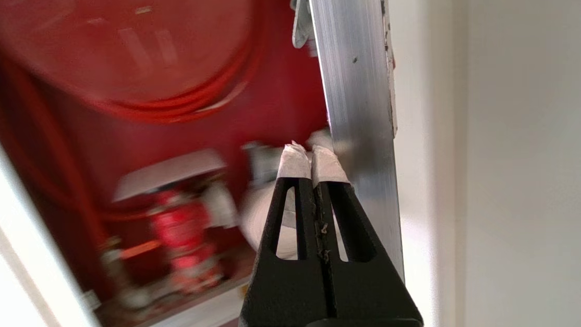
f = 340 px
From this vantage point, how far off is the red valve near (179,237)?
The image puts the red valve near (179,237) at a depth of 25.9 in.
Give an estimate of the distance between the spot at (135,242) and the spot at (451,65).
The spot at (135,242) and the spot at (451,65) sit about 26.3 in from each other.
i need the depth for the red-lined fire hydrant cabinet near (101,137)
The distance between the lens and the red-lined fire hydrant cabinet near (101,137) is 26.0 in.
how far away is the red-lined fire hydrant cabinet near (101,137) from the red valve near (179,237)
The red-lined fire hydrant cabinet near (101,137) lies at a distance from the red valve near (179,237) of about 9.9 in.
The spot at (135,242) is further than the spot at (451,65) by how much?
Measured from the camera, the spot at (135,242) sits behind the spot at (451,65) by 6.0 in.
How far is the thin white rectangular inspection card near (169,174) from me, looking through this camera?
The image puts the thin white rectangular inspection card near (169,174) at a depth of 24.7 in.
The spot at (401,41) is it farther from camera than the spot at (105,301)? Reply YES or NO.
NO
